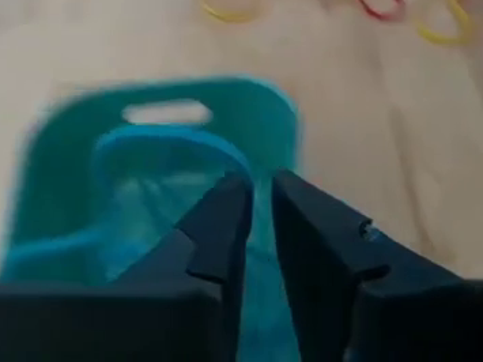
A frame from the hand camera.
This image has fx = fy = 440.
Is the teal basket at x=119, y=173 sitting left or right of the fingertips? Tell me briefly.
Aligning the TCP with the teal basket at x=119, y=173 requires a shift to the left.
please estimate depth for the teal basket at x=119, y=173
Round it. Tell me briefly.
From the lens, the teal basket at x=119, y=173 is about 8 in away.
